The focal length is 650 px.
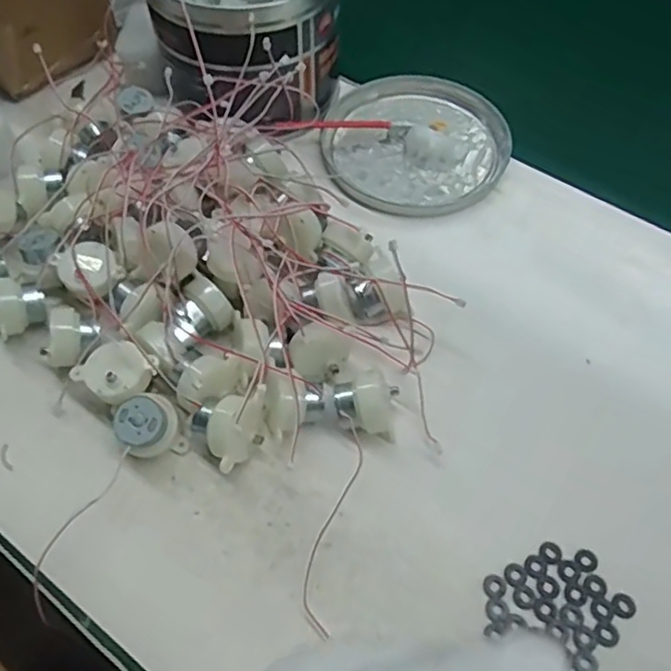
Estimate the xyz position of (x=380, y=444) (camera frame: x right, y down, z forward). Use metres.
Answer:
(0.024, 0.057, 0.337)

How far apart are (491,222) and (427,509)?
0.201 metres

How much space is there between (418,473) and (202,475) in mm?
110

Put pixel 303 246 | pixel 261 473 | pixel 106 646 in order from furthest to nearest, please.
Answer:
pixel 303 246, pixel 261 473, pixel 106 646

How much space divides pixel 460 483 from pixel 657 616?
0.103 meters

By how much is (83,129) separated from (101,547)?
0.279 m

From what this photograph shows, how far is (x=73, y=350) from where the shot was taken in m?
0.343

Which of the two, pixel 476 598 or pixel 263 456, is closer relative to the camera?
pixel 476 598

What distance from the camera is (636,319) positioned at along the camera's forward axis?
385 mm

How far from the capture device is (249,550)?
0.310m

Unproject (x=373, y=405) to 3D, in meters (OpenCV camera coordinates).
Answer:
(0.019, 0.035, 0.323)

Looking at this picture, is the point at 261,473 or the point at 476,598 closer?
the point at 476,598

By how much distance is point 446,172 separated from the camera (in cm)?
45.2

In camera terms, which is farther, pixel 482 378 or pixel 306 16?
pixel 306 16

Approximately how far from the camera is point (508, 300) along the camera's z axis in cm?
39.4

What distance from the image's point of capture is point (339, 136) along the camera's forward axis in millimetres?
467

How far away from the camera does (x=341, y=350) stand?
0.353 m

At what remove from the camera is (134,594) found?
0.297 metres

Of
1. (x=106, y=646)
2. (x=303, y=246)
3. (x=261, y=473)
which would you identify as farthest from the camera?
(x=303, y=246)

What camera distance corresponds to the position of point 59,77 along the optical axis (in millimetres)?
491

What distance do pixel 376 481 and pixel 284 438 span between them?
51mm

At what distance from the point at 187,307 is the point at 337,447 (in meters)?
0.110

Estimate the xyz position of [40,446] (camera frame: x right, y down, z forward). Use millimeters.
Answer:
(-155, 58, 339)
